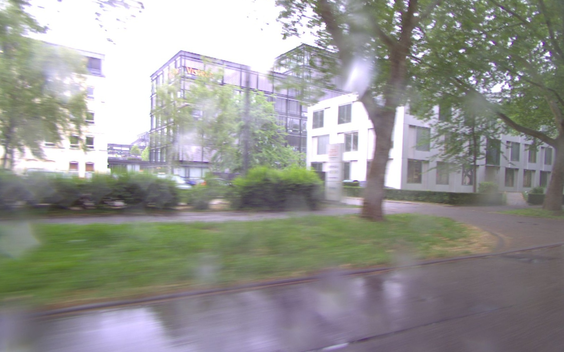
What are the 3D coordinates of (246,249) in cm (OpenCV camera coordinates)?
(-74, 146, 718)

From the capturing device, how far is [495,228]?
1296 cm

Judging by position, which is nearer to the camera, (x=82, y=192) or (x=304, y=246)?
(x=304, y=246)

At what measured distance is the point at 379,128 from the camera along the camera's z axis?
12383 mm

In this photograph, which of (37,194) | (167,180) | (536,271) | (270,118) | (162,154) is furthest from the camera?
(270,118)

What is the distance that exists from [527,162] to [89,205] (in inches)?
2307

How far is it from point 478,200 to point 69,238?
2644cm

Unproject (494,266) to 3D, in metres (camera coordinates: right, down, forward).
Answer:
(4.31, 1.77, 7.36)

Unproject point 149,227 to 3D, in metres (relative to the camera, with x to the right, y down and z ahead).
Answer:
(-3.39, 1.25, 8.70)

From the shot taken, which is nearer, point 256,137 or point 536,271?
point 536,271

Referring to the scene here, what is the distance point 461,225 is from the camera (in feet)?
41.4

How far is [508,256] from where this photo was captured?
8.49 meters

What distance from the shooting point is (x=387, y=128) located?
1245cm

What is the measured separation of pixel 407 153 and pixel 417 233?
98.2 ft

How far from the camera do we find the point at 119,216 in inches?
427

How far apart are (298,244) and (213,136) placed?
27.6 meters

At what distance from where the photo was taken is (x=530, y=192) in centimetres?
3051

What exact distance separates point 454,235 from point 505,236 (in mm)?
1920

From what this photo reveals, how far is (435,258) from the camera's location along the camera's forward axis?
26.4 ft

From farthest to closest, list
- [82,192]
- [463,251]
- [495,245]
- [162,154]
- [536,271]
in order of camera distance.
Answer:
1. [162,154]
2. [82,192]
3. [495,245]
4. [463,251]
5. [536,271]

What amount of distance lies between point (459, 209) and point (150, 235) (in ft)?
54.3

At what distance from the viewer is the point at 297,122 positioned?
79070mm

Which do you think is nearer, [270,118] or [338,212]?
[338,212]
